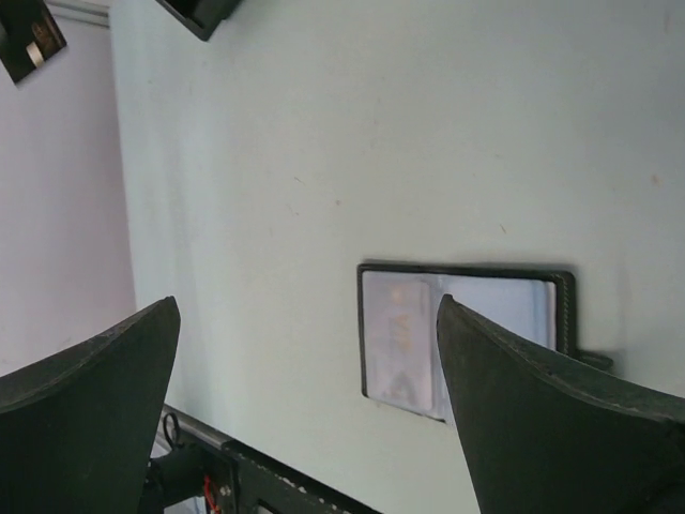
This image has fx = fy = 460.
The distance between the camera and the pale grey card at (397,337) comes out to 33 centimetres.
Between the spot at (325,484) and the spot at (21,242), the one that comes first in depth is the spot at (325,484).
Taking depth into account, the spot at (325,484) and the pale grey card at (397,337) are 19 centimetres apart.
The vector from the spot at (465,488) to the spot at (137,119) has a length of 71 centimetres.
In camera coordinates, the spot at (123,46) has a depth of 77 centimetres.
The actual distance between the spot at (123,46) and the spot at (18,380) is close to 86 centimetres.
